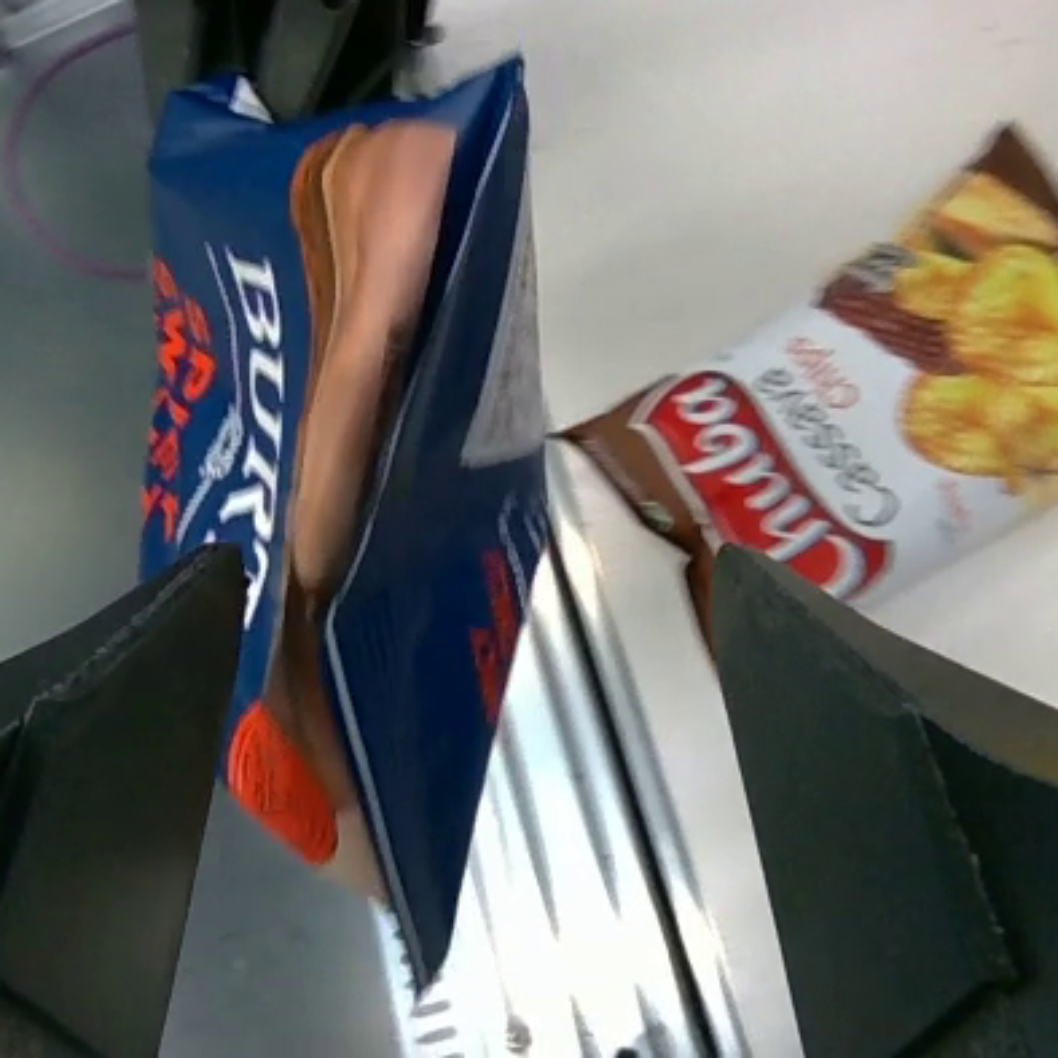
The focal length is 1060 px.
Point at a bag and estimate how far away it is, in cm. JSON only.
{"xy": [347, 428], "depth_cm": 13.8}
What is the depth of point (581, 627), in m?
0.529
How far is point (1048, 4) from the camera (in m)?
0.591
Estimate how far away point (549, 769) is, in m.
0.506
